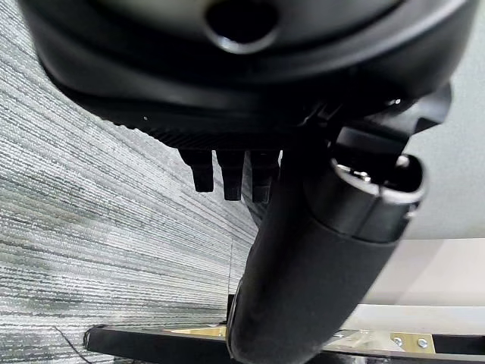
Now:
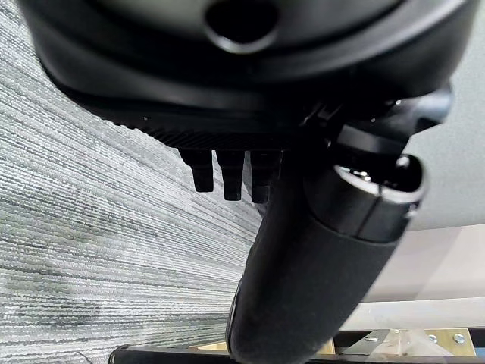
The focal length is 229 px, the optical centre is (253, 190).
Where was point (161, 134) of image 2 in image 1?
on the gripper
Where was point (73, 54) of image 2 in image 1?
on the gripper
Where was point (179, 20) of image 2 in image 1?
on the gripper
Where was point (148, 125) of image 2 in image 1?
on the gripper
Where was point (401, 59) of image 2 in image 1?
on the gripper
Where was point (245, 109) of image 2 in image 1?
on the gripper
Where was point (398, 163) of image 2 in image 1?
on the gripper
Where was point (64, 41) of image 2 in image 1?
on the gripper
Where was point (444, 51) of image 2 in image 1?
on the gripper
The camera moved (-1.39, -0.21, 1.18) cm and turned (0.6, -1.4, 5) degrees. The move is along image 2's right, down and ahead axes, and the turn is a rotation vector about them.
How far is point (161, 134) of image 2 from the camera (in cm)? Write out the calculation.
Same point in image 1: it moves with the camera, so can't triangulate
Depth by eye ≈ 7.4 cm
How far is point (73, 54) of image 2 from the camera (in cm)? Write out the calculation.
Same point in image 1: it moves with the camera, so can't triangulate
Depth by eye ≈ 4.7 cm
